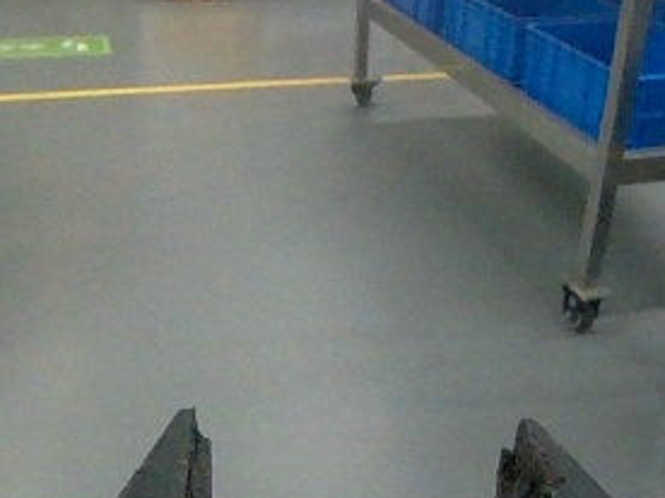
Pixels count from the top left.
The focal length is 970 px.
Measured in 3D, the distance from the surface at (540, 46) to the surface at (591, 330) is 0.63 m.
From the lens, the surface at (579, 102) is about 2.04 m away.
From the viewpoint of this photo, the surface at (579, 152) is 1.99 m away.
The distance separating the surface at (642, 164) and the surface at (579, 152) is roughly 0.12 m.
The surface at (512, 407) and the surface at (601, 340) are 0.34 m apart.
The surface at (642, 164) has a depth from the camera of 1.93 m.
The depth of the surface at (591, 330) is 2.08 m.
